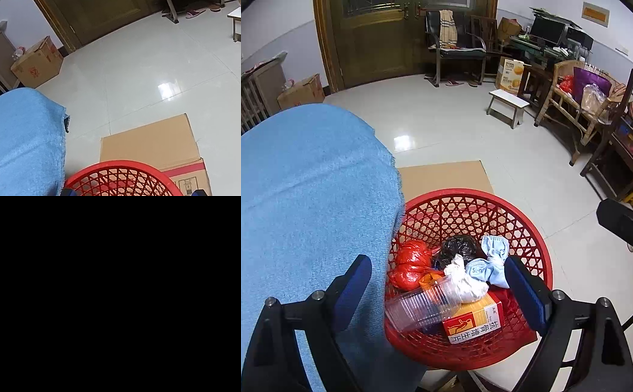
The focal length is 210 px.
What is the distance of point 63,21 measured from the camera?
2.45 m

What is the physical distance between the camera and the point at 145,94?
4.465 ft

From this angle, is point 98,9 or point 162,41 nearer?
point 162,41

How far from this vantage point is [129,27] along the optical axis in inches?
96.16

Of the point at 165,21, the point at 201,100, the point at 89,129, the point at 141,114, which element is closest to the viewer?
the point at 201,100

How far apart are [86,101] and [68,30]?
4.351ft

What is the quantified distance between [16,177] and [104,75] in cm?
151.9

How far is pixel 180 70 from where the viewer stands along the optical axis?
1386mm

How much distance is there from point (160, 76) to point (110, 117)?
44.4 cm

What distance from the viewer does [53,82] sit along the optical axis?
223.5 cm

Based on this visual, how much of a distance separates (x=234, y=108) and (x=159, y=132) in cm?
68.3

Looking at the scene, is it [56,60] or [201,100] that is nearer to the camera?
[201,100]

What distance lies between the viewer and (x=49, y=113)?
0.43 meters

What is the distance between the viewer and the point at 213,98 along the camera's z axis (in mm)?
1073

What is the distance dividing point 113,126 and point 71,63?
138.7 centimetres

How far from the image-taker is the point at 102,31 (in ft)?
8.55

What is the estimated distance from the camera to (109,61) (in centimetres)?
196.1

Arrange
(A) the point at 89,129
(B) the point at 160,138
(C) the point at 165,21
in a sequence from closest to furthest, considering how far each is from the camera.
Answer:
(B) the point at 160,138
(A) the point at 89,129
(C) the point at 165,21

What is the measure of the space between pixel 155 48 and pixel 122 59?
1.000ft

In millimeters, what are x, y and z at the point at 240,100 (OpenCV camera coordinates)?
(617, -8, 980)

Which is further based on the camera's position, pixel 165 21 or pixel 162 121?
pixel 165 21

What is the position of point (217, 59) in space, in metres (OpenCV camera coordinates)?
(0.637, -0.280, 1.314)

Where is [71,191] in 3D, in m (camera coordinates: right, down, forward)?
(-0.028, 0.050, 0.107)
